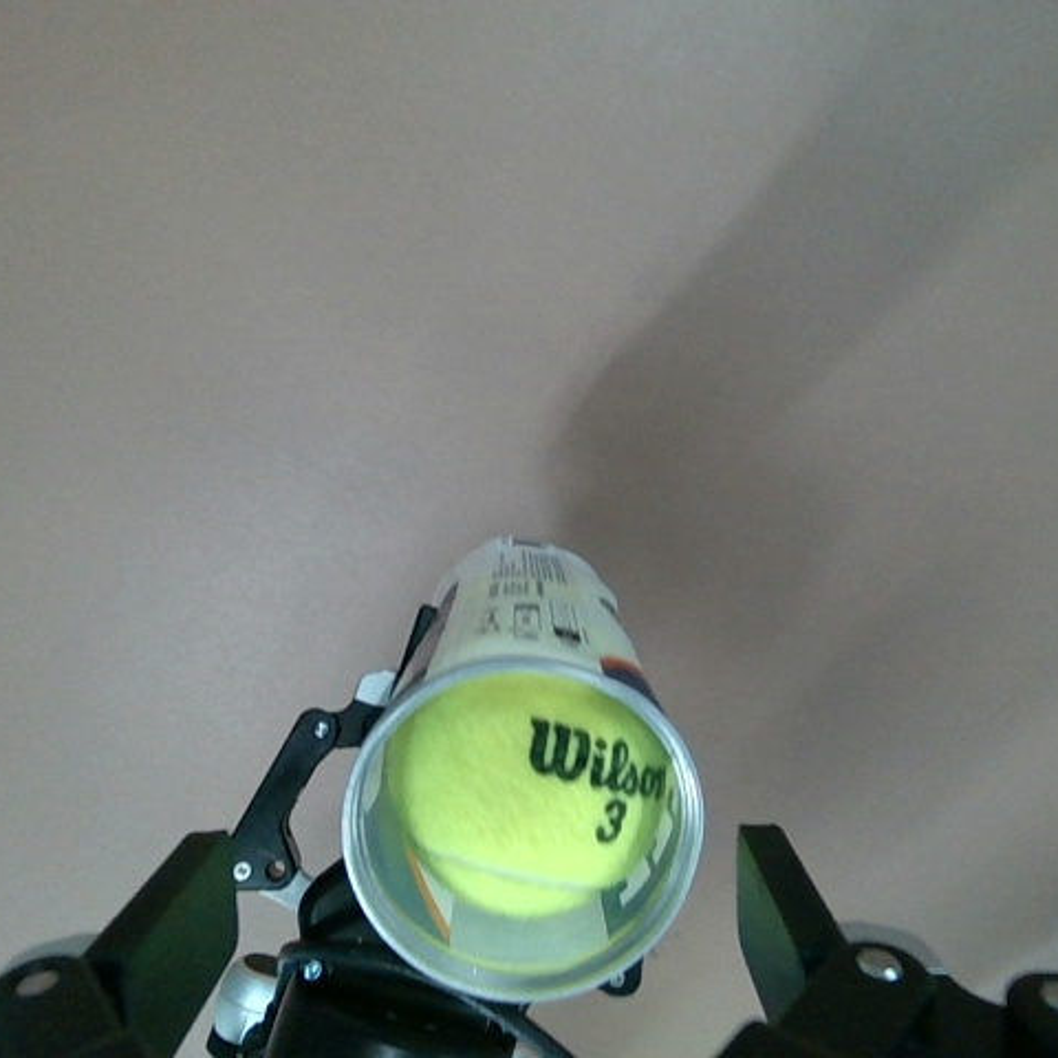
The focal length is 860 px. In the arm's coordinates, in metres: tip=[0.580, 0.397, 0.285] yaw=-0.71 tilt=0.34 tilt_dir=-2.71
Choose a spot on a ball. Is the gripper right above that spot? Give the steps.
Ball: at (519, 807)
Where the gripper would land: (515, 734)
Offset right in the picture ≈ 0.002 m
Offset up in the picture ≈ -0.016 m
Picture right, in the arm's axes = (cos(yaw), sin(yaw)) = (cos(-0.71), sin(-0.71)) = (0.758, -0.652)
Picture up, in the arm's axes = (-sin(yaw), cos(yaw)) = (0.652, 0.758)
Move = offset right × picture right + offset up × picture up = 0.002 × (0.758, -0.652) + (-0.016) × (0.652, 0.758) = (-0.009, -0.013) m
New position = tip + move = (0.580, 0.397) + (-0.009, -0.013) = (0.571, 0.384) m
Length of the move = √((-0.009)² + (-0.013)²) = 0.016 m
Lined up (within 0.02 m)? 0.016 < 0.02, so yes
